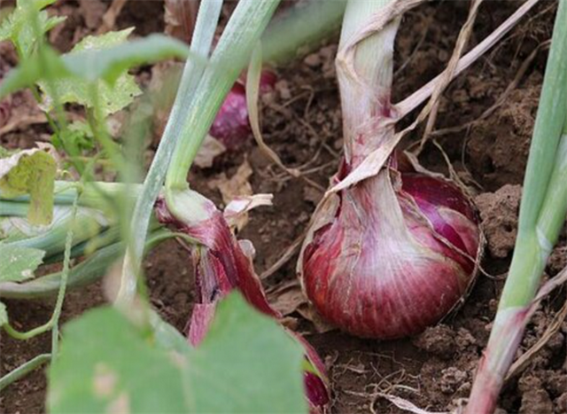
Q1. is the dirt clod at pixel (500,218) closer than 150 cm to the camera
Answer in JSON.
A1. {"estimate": true}

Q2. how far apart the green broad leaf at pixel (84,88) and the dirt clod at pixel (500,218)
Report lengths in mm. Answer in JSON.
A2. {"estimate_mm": 184}

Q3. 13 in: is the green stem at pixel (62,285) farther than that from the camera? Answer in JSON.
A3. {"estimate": true}

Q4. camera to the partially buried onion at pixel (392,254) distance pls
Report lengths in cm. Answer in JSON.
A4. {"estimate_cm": 66.8}

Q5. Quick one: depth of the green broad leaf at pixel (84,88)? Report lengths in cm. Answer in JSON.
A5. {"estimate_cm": 67.9}

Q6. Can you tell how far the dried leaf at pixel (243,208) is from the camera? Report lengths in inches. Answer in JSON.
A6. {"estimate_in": 26.5}

